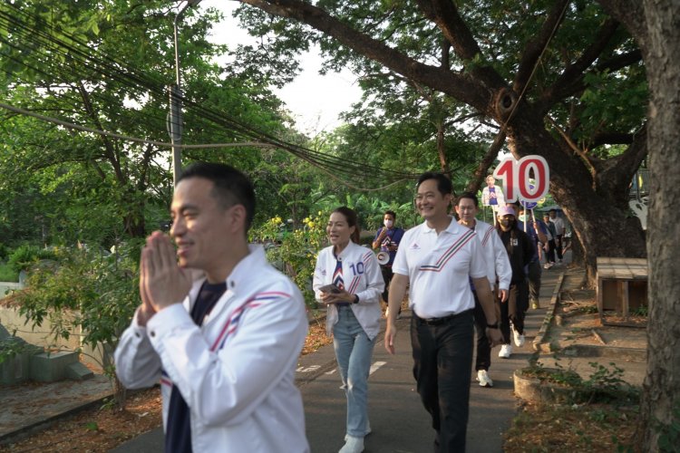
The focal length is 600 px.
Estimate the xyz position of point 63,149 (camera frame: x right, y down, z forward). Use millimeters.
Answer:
(-7725, -2144, 16891)

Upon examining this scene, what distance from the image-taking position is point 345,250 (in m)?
5.16

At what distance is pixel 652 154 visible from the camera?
12.3 feet

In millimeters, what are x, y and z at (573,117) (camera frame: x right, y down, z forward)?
(5980, -2798, 15461)

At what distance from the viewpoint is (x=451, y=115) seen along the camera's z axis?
17641 millimetres

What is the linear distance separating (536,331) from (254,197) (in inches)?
341

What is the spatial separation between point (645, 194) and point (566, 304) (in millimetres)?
17041

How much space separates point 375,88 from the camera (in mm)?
17016

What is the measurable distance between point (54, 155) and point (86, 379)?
10.7 m

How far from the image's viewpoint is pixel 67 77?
1596 centimetres

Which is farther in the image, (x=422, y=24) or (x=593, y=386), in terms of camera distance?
(x=422, y=24)

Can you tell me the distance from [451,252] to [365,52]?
6861 mm

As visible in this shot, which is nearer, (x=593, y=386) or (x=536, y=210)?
(x=593, y=386)

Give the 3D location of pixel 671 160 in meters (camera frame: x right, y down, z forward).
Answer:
(1.99, -0.39, 3.62)

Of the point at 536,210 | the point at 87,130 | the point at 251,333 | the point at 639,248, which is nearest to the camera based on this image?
the point at 251,333

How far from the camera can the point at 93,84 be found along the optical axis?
17.1m

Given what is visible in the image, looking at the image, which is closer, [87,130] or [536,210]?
[87,130]

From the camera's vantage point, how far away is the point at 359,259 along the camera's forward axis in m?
5.12

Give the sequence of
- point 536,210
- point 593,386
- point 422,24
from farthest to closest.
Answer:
point 536,210
point 422,24
point 593,386

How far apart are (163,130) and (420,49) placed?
773 centimetres

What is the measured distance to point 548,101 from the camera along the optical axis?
1183 cm

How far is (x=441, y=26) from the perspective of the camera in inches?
423

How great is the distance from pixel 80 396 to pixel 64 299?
1.75 m
